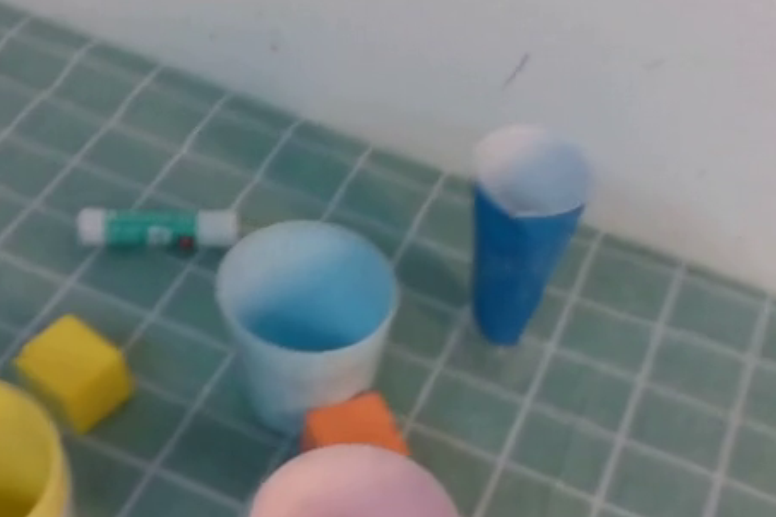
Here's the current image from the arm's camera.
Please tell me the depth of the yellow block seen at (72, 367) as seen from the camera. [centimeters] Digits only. 45
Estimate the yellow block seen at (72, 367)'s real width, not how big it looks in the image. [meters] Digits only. 0.05
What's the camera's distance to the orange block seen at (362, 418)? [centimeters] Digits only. 44
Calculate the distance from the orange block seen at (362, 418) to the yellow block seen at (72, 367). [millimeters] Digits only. 128
